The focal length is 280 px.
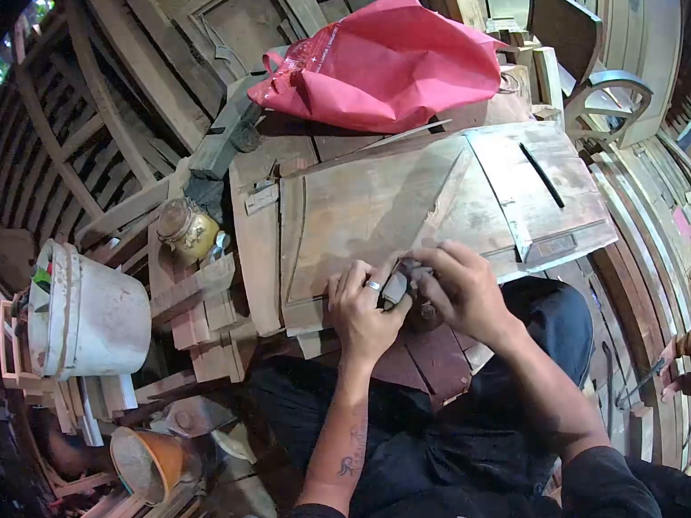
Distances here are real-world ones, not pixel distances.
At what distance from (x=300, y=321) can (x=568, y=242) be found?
0.436 m

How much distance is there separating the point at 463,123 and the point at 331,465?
0.631m

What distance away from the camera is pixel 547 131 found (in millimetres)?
389

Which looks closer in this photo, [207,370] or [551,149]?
[551,149]

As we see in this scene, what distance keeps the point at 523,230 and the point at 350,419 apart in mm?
365

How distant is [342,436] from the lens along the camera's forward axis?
32.3 centimetres

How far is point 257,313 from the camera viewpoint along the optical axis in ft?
1.428

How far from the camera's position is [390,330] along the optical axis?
0.331 meters

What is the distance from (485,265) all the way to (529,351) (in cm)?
12.1

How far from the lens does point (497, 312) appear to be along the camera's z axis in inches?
10.50

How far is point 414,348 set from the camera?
971 millimetres

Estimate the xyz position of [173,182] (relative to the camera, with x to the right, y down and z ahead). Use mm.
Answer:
(-548, -245, 732)

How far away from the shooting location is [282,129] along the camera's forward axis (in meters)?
0.544

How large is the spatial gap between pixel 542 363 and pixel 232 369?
0.623 m

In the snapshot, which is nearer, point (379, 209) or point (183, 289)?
point (379, 209)

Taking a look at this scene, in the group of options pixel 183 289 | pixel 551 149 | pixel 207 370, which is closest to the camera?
pixel 551 149

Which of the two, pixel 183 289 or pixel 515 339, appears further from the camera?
pixel 183 289

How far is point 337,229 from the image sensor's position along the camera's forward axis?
1.368 ft

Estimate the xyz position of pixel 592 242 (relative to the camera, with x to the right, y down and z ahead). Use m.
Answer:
(0.403, -0.031, 0.316)

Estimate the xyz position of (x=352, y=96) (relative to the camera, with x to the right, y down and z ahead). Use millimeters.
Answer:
(8, -259, 386)

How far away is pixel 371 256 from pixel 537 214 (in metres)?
0.271

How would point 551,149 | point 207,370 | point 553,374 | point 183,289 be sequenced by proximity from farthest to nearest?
1. point 207,370
2. point 183,289
3. point 551,149
4. point 553,374

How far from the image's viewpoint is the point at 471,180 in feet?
1.286
